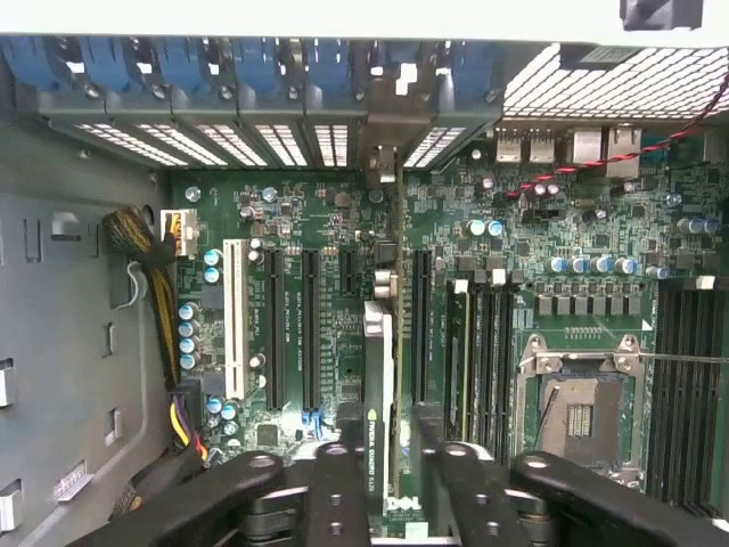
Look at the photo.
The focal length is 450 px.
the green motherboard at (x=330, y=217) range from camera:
25.0 centimeters.
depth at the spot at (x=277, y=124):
15.1 centimeters.
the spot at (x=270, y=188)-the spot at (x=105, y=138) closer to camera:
The spot at (x=105, y=138).
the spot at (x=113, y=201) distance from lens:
19.5 centimeters.
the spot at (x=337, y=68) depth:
12.6 centimeters.
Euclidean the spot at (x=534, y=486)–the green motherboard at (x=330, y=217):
18.3 centimeters.
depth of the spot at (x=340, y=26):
9.7 centimeters.
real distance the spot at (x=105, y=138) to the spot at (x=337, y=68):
9.9 centimeters.
